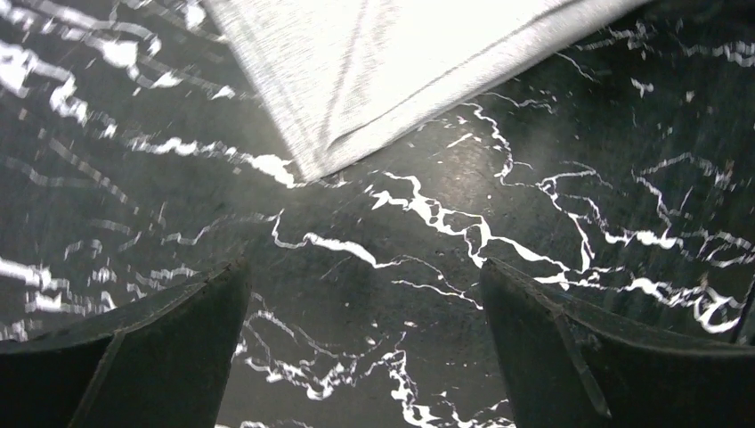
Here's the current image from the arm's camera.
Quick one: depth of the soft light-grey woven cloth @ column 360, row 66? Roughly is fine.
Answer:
23 cm.
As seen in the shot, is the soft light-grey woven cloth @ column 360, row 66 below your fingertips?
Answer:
No.
